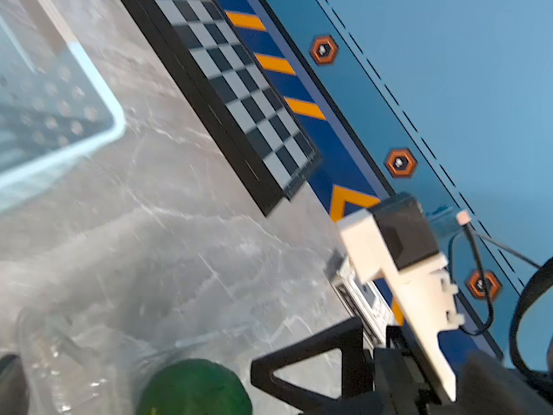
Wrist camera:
### Please report the distance between the lens and point [209, 408]. A rough figure will do. Tell me briefly.
That's 27 centimeters.

### Please report the distance between the lens and point [309, 125]. A rough figure will do. Tell me briefly.
That's 70 centimeters.

### Please report the distance between the lens and point [548, 83]. A rough figure will do. Tell me briefly.
That's 58 centimeters.

### Please report the distance between the lens and point [418, 408]. A rough figure will do. Tell me briefly.
That's 23 centimeters.

### Please report the distance between the lens and point [115, 216]. A rough figure will do. Tell me briefly.
That's 34 centimeters.

